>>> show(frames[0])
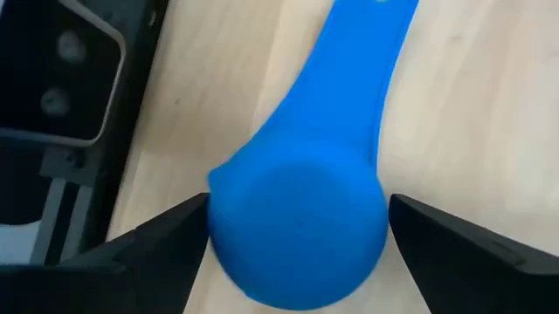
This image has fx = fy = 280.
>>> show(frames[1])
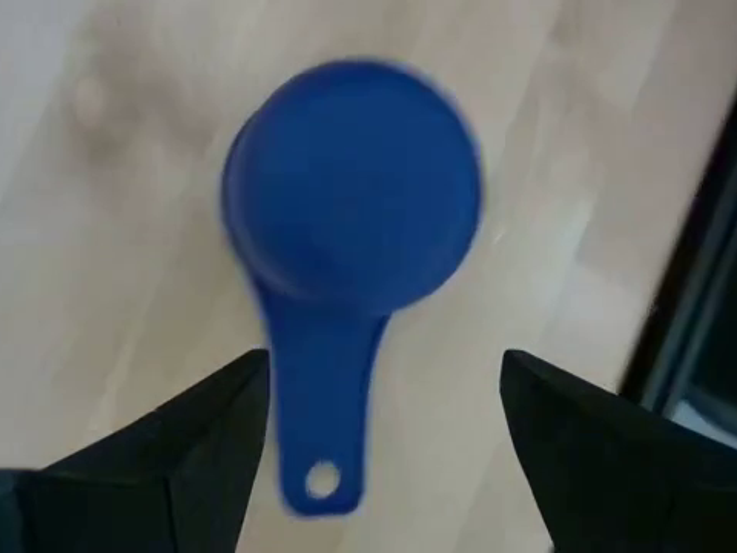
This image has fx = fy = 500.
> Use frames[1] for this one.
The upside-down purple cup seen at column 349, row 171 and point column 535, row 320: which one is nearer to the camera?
the upside-down purple cup seen at column 349, row 171
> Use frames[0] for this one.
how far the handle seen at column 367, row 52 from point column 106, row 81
Straight line: 10.0 centimetres.
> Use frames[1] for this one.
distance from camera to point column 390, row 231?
It's roughly 12.8 centimetres from the lens.
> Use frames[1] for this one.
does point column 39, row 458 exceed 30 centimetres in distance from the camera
no
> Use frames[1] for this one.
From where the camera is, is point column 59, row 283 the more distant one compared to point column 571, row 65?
no
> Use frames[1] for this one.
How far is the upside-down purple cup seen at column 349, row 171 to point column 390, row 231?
That's roughly 1.8 centimetres.
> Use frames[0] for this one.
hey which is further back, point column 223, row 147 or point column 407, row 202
That would be point column 223, row 147.
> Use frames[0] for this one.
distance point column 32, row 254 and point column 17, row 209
approx 2.0 centimetres
